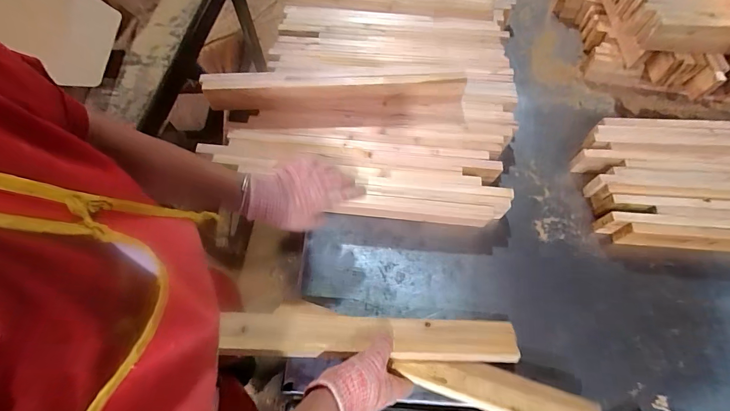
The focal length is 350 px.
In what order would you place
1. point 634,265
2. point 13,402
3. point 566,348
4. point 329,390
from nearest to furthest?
point 13,402 → point 329,390 → point 566,348 → point 634,265

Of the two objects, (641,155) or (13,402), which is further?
(641,155)

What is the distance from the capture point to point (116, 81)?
0.78 m

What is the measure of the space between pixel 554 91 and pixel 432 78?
34.3 centimetres

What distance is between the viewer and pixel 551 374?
55.9 centimetres

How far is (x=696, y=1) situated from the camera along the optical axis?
67.1 centimetres

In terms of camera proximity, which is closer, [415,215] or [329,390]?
[329,390]

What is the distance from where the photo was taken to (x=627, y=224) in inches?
24.57

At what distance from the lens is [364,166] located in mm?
656

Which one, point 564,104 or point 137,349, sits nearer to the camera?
point 137,349

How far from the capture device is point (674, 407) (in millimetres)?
551

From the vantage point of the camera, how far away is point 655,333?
59.9 centimetres

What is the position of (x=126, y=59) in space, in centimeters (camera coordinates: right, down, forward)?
(-54.4, -33.4, 80.7)

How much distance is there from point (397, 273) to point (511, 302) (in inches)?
7.93

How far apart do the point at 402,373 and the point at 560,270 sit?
1.166ft

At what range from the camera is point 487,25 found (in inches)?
32.05

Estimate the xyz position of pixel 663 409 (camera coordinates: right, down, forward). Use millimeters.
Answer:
(466, 317, 551)

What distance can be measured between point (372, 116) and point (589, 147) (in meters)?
0.43

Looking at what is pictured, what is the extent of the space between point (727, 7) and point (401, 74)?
2.012ft

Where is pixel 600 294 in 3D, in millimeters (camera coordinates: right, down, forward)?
(421, 160, 632)

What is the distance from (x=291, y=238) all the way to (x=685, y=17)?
1264mm

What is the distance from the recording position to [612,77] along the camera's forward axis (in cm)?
79.4

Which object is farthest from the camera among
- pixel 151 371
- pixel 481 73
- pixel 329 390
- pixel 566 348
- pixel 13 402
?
pixel 481 73
